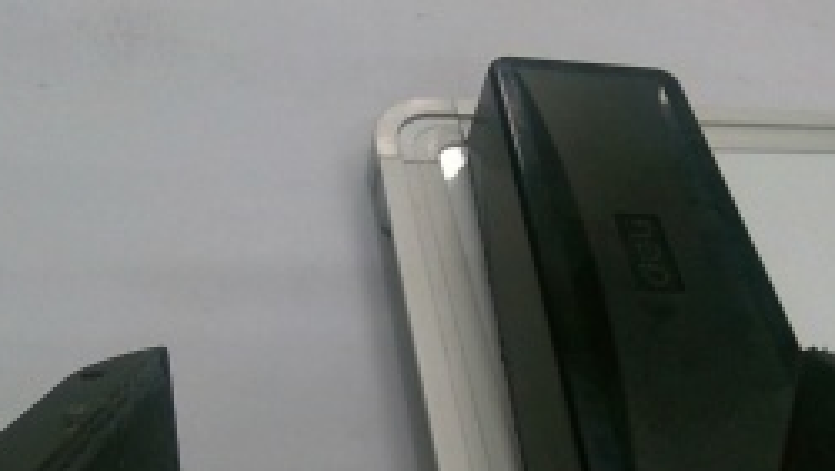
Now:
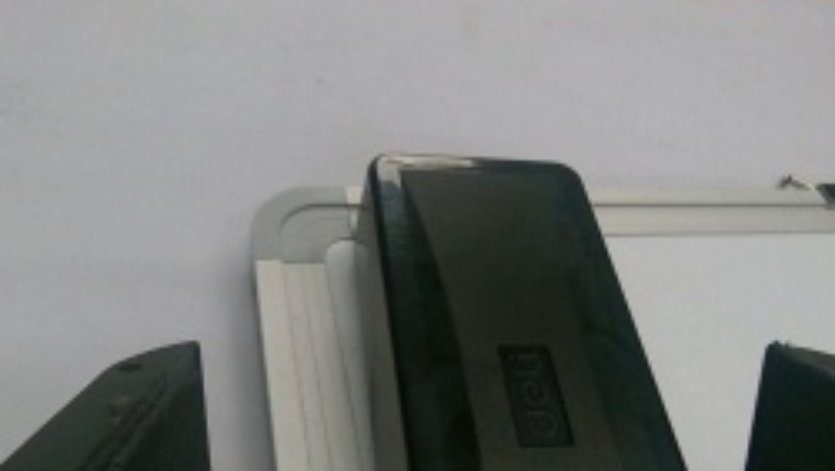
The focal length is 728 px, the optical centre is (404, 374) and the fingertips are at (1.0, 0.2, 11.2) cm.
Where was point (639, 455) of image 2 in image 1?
[743, 304]
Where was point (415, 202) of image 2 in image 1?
[532, 94]
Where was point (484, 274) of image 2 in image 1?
[598, 155]
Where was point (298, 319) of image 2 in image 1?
[421, 209]
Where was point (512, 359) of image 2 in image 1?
[627, 223]
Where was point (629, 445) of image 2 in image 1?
[734, 295]
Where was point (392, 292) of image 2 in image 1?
[518, 167]
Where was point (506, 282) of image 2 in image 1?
[618, 163]
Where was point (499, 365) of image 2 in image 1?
[616, 228]
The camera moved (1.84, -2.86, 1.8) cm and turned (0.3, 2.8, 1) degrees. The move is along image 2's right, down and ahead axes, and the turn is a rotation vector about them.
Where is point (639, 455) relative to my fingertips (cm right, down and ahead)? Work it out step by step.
Same point in image 1: (743, 304)
Lens distortion: small
With the camera's turn undone = (743, 304) rotated by (-0.3, -2.8, -1) degrees = (699, 304)
Shift in y = 304 - 455 = -151 px
Pixels from centre = 304 - 374 = -70 px
Depth = (focal length · move down - pixels from centre · move ahead) / shift = (728 · (-2.86) - (-70) · 1.8) / (-151) = (-2082.08 - (-126)) / (-151) = -1956.08 / (-151) = 13.0 cm
Right of the camera = (x - centre x) · depth / focal length = (639 - 404) · 13.0 / 728 = 4.2 cm
Down from the camera = (y - centre y) · depth / focal length = (455 - 374) · 13.0 / 728 = 1.4 cm
From the fingertips = (right, down, depth) - fingertips = (4.2, 1.4, 13.0) - (1.0, 0.2, 11.2) = (3.2, 1.2, 1.8) cm
Between the fingers? maybe
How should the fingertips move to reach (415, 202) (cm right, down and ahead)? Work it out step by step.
Same point in image 1: (532, 94)
Lens distortion: small
With the camera's turn undone = (532, 94) rotated by (-0.3, -2.8, -1) degrees = (491, 98)
Shift in y = 98 - 202 = -104 px
Pixels from centre = 98 - 374 = -276 px
Depth = (focal length · move down - pixels from centre · move ahead) / shift = (728 · (-2.86) - (-276) · 1.8) / (-104) = (-2082.08 - (-496.8)) / (-104) = -1585.28 / (-104) = 15.2 cm
Right of the camera = (x - centre x) · depth / focal length = (415 - 404) · 15.2 / 728 = 0.2 cm
Down from the camera = (y - centre y) · depth / focal length = (202 - 374) · 15.2 / 728 = -3.6 cm
From the fingertips = (right, down, depth) - fingertips = (0.2, -3.6, 15.2) - (1.0, 0.2, 11.2) = (-0.8, -3.8, 4.0) cm
Between the fingers? no
